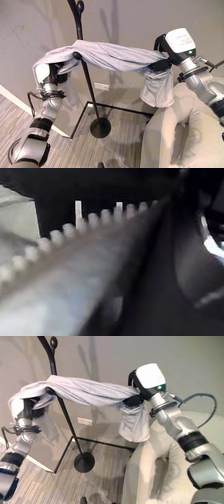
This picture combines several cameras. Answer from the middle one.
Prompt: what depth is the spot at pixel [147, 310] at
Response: about 76 mm

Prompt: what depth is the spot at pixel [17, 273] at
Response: about 77 mm

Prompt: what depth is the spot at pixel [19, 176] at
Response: about 73 mm

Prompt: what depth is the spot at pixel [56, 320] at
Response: about 74 mm

